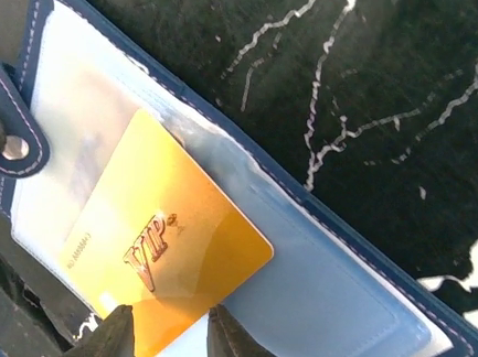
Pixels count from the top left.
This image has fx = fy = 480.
Input: Poking the card holder at column 328, row 306 so it moves away from the image's vertical centre line: left or right side?
Output: Left.
Input: Someone directly behind the camera, looking where it looks, wants to face the orange-yellow credit card at column 166, row 247. Should they turn left or right?
Output: Left.
